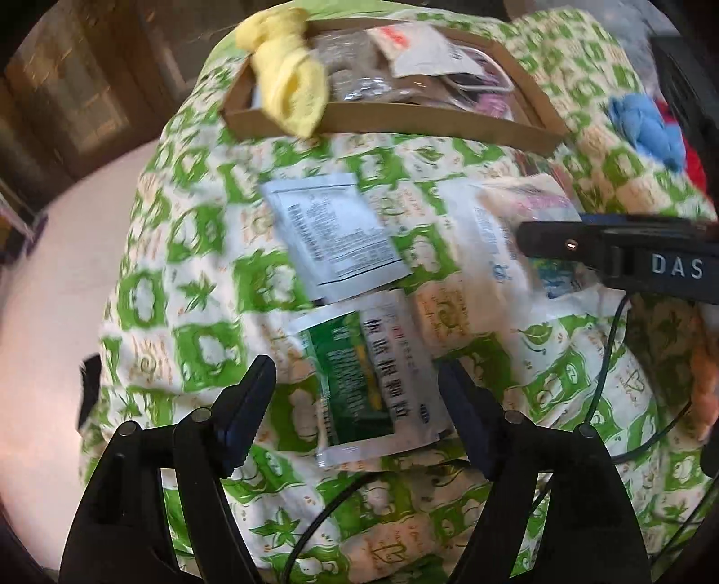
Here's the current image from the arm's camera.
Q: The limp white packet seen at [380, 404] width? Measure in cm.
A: Approximately 5.7 cm.
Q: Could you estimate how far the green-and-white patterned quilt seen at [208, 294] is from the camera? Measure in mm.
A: Approximately 142 mm.
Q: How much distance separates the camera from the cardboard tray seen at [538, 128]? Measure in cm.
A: Roughly 16.5 cm from the viewpoint.
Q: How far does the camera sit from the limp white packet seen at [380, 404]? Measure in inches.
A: Maybe 4.9 in.
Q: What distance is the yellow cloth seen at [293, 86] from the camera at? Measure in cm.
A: 14.7 cm, roughly.
